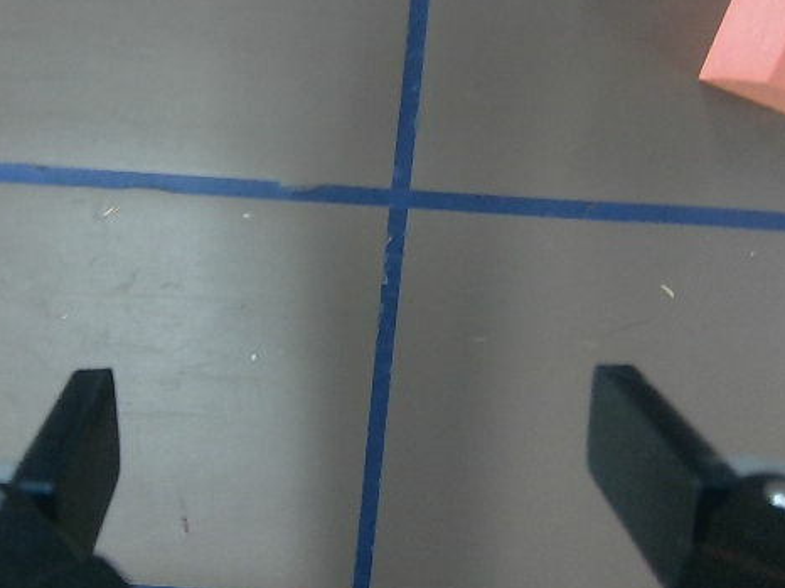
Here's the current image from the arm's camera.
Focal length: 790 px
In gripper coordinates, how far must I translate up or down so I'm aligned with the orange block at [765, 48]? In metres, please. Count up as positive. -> 0.062
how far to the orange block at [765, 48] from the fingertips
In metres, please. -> 0.300
